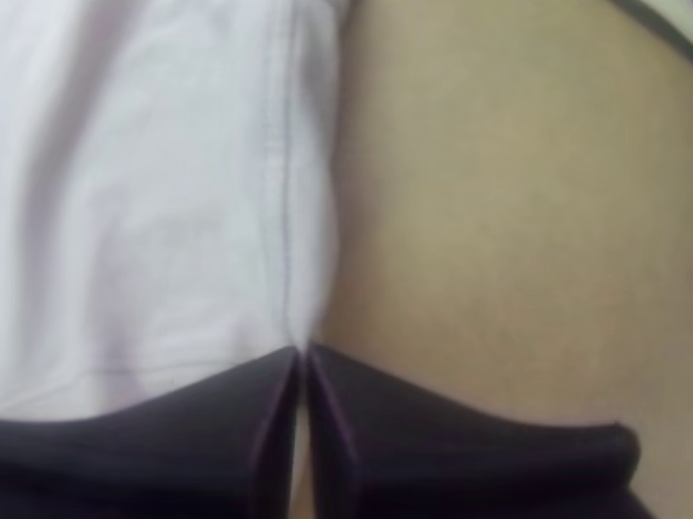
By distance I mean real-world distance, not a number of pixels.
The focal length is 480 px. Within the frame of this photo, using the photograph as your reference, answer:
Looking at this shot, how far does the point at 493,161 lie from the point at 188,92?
0.354 ft

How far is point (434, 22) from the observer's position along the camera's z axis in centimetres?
15.2

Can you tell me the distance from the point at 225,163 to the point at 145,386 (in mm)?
77

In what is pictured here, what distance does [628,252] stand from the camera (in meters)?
0.137

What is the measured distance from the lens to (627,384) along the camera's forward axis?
5.17 inches

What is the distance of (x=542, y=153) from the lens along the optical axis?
0.143 meters

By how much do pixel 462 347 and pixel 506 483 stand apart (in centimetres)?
10.1

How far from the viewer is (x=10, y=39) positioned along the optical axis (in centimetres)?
16.8

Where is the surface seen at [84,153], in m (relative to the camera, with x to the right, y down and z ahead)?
(-0.098, -0.039, 0.155)

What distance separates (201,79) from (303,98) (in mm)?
45

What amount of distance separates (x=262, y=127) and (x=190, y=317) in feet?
0.206

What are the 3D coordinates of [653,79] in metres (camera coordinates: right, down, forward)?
(0.119, -0.066, 0.143)

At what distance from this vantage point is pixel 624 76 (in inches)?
5.66

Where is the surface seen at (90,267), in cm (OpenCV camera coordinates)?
(-9.0, 0.4, 14.9)

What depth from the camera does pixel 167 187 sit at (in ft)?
0.494

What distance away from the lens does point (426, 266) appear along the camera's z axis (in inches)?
5.56

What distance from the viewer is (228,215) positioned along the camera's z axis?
147mm

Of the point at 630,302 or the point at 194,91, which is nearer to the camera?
the point at 630,302

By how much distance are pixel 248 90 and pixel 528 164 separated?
0.312 ft
